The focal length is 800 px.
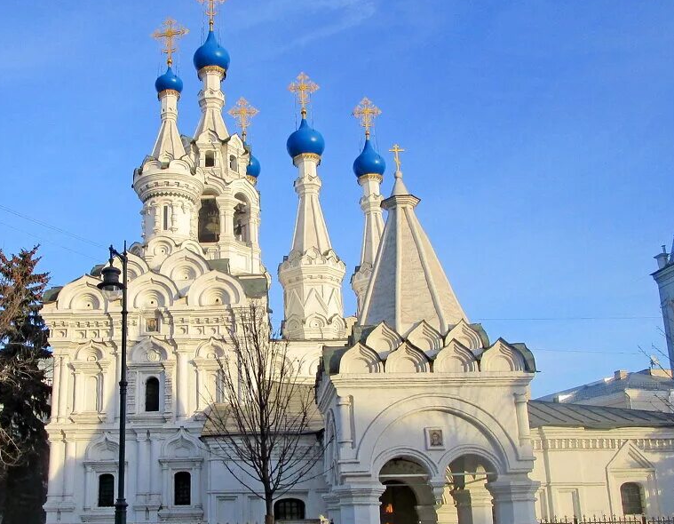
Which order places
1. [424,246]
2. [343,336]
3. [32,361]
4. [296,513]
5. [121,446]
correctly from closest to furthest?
[121,446], [424,246], [296,513], [32,361], [343,336]

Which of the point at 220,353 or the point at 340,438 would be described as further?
the point at 220,353

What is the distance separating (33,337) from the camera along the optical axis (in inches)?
1210

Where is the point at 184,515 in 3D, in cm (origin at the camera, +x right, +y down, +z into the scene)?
(-507, 842, 2638)

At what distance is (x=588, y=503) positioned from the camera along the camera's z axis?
796 inches

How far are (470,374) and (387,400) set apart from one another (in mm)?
1565

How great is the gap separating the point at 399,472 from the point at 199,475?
11.3m

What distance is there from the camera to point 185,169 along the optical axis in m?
35.5

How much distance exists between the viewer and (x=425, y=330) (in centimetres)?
1497

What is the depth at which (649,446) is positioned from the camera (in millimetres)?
20615

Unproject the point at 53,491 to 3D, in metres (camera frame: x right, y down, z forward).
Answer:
(-9.70, 7.86, 27.30)

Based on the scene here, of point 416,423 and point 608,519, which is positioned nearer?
point 416,423

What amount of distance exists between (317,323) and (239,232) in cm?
642

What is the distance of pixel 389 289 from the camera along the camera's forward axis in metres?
16.3

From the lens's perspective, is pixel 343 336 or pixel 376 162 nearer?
pixel 343 336

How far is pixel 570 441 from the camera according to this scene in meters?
20.6

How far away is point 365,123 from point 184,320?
19930 mm

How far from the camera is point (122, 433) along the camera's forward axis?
12263 millimetres

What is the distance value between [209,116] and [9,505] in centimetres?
2076

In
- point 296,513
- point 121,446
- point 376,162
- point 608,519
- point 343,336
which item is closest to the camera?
point 121,446

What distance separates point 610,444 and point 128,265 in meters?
19.4

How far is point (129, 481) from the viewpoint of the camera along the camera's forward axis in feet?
89.7

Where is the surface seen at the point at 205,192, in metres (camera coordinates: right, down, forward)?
(-6.25, -3.31, 38.33)
